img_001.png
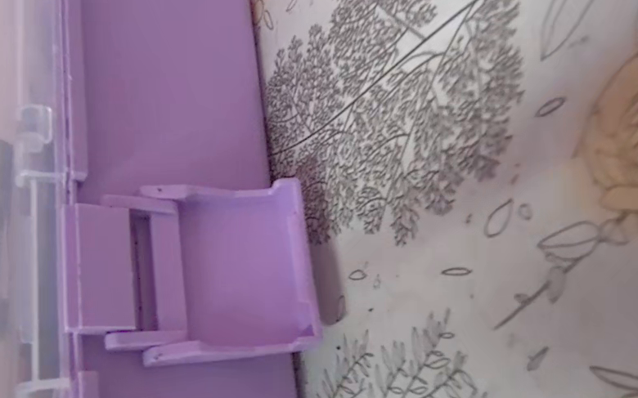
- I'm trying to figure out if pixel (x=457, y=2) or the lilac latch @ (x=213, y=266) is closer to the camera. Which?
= pixel (x=457, y=2)
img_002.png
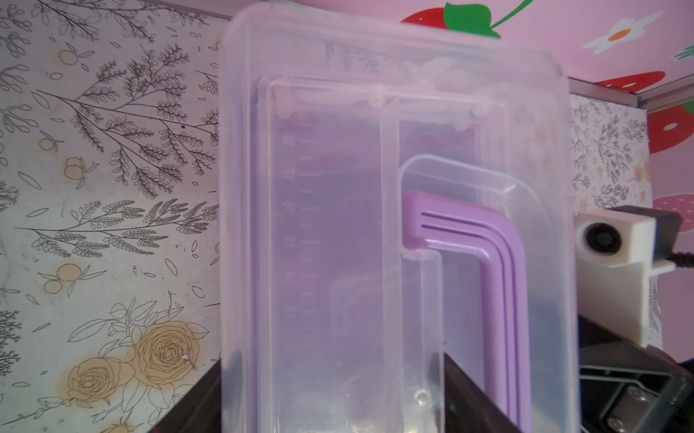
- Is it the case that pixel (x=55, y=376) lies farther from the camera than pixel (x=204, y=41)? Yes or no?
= no
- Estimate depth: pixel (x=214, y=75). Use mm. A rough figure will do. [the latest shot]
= 189
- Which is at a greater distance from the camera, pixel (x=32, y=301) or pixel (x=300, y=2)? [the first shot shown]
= pixel (x=300, y=2)
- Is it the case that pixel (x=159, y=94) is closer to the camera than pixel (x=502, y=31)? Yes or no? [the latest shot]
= yes
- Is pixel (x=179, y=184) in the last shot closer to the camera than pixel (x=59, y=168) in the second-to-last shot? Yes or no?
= no
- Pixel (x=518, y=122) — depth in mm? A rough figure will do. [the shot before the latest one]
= 117
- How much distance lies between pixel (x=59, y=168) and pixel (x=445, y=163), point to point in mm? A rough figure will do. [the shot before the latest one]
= 100
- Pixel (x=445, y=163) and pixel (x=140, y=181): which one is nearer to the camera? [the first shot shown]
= pixel (x=445, y=163)
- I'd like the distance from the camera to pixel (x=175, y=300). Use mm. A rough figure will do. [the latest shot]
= 176
